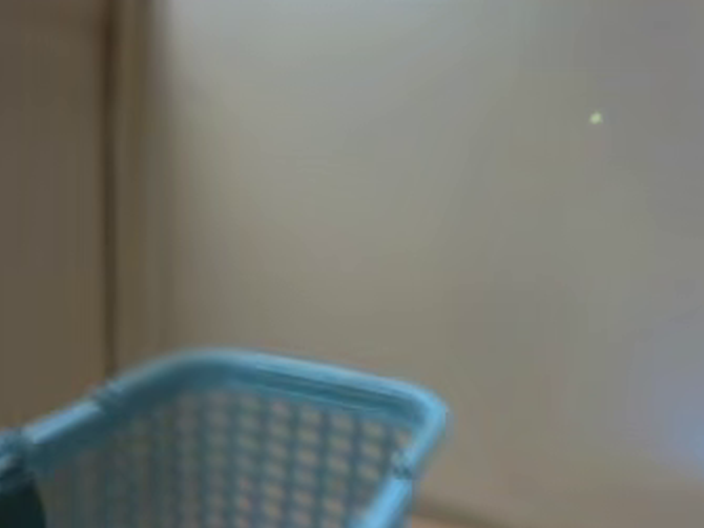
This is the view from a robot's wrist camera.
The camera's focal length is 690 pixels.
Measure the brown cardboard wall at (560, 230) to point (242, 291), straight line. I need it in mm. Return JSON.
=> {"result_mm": 452}
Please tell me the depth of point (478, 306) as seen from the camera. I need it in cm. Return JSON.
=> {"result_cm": 88.3}
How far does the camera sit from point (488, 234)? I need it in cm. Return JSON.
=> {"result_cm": 85.9}
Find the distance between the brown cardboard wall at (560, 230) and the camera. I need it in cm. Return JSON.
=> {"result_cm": 82.8}
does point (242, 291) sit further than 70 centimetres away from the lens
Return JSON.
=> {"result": true}
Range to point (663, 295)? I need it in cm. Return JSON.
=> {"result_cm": 80.3}
